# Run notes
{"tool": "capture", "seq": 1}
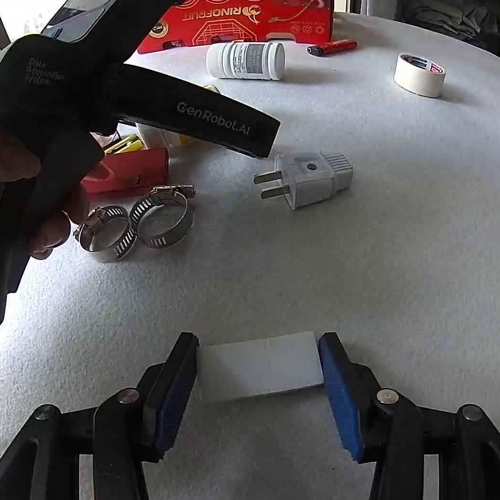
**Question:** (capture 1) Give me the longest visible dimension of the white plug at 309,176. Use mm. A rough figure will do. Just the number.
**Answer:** 57

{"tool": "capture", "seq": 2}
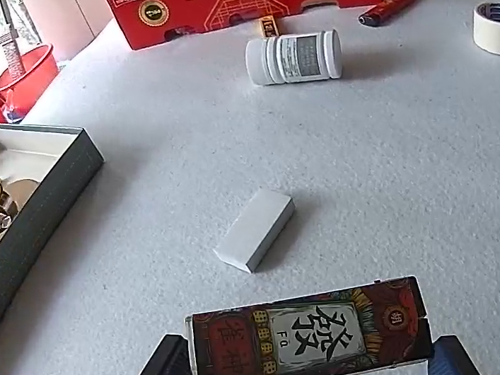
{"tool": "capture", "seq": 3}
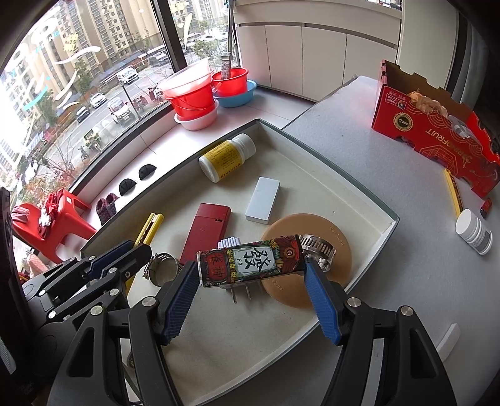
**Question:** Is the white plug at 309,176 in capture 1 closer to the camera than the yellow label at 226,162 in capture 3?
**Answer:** Yes.

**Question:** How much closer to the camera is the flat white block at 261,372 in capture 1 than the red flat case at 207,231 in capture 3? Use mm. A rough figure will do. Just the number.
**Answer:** 68

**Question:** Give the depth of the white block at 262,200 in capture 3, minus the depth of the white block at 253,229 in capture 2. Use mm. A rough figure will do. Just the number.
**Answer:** -52

